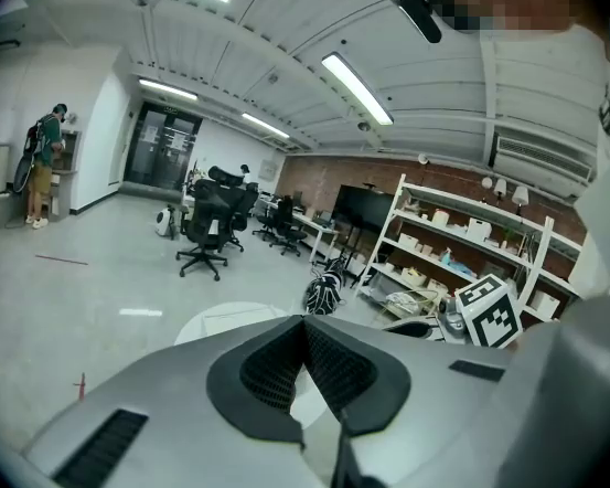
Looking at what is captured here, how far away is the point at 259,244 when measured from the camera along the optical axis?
3317 millimetres

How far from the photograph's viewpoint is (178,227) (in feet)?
7.744

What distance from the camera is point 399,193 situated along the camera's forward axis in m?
2.154

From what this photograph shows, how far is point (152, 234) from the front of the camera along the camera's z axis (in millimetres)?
1982

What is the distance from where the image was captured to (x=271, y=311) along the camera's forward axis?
56.7 cm

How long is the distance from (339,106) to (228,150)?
3776mm

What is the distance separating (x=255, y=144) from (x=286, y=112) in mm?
2215

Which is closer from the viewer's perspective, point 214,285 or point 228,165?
point 214,285

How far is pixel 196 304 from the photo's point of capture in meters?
1.300

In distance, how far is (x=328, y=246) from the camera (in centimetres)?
376.6

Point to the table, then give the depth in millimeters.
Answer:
(220, 318), 443 millimeters

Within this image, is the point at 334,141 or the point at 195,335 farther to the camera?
the point at 334,141

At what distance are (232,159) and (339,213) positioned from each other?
150.30 inches

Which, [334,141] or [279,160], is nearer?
[334,141]

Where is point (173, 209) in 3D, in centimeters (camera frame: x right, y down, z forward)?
(-206.9, -53.0, 217.7)

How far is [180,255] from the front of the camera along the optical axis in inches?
72.92

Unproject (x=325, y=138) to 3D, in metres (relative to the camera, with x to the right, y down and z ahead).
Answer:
(0.556, -2.711, 3.820)

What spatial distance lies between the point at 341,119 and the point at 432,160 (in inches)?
70.21
